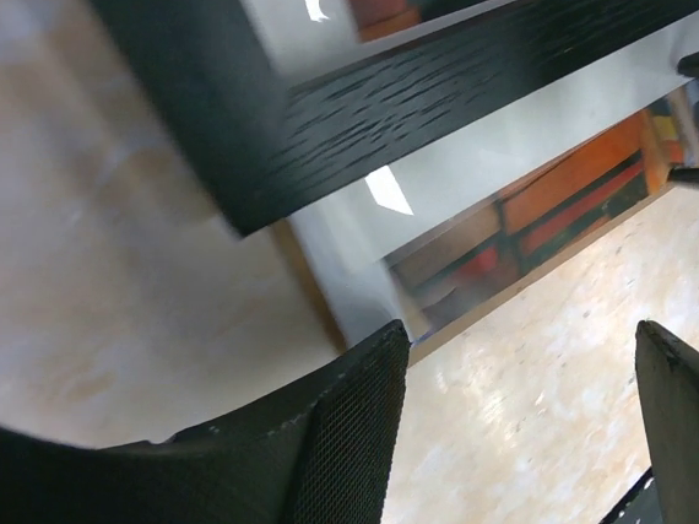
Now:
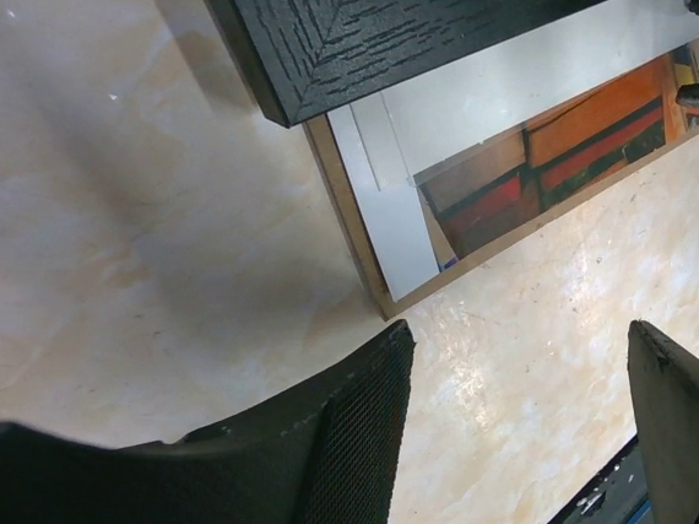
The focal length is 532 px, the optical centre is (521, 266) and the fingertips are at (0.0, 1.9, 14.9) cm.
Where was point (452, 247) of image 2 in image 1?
[427, 321]
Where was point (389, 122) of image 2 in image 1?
[350, 214]
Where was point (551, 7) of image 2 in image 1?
[511, 90]
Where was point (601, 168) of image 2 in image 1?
[582, 227]
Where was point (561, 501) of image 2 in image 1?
out of view
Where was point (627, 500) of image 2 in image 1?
out of view
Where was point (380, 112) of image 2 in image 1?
[342, 203]
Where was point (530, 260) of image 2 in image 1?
[512, 324]
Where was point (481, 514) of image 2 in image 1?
out of view
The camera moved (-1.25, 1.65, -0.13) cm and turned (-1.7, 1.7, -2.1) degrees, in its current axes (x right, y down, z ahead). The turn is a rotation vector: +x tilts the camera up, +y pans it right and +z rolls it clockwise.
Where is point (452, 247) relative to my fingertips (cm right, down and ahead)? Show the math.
Same point in image 1: (427, 321)
Lens distortion: small
With the camera's turn undone = (427, 321) rotated by (1.7, -1.7, 2.1) degrees = (409, 302)
Parallax in y = 302 − 247 = 55 px
Pixels from centre = 302 − 266 = 36 px
Depth = (focal length × move down − pixels from centre × move ahead) / parallax = (532 × 1.65 − 36 × (-0.13)) / 55 = (877.8 − (-4.68)) / 55 = 882.48 / 55 = 16.0 cm
Right of the camera = (x − centre x) × depth / focal length = (452 − 521) × 16.0 / 532 = -2.1 cm
Down from the camera = (y − centre y) × depth / focal length = (247 − 266) × 16.0 / 532 = -0.6 cm
From the fingertips = (right, down, depth) − fingertips = (-2.1, -0.6, 16.0) − (0.0, 1.9, 14.9) = (-2.1, -2.5, 1.1) cm
Is that point where the fingertips would close? no
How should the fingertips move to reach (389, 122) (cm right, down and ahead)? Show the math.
Same point in image 1: (350, 214)
Lens distortion: small
With the camera's turn undone = (350, 214) rotated by (1.7, -1.7, 2.1) degrees = (334, 191)
Parallax in y = 191 − 122 = 69 px
Pixels from centre = 191 − 266 = -75 px
Depth = (focal length × move down − pixels from centre × move ahead) / parallax = (532 × 1.65 − (-75) × (-0.13)) / 69 = (877.8 − 9.75) / 69 = 868.05 / 69 = 12.6 cm
Right of the camera = (x − centre x) × depth / focal length = (389 − 521) × 12.6 / 532 = -3.1 cm
Down from the camera = (y − centre y) × depth / focal length = (122 − 266) × 12.6 / 532 = -3.4 cm
From the fingertips = (right, down, depth) − fingertips = (-3.1, -3.4, 12.6) − (0.0, 1.9, 14.9) = (-3.1, -5.3, -2.3) cm
Is that point where the fingertips would close? no
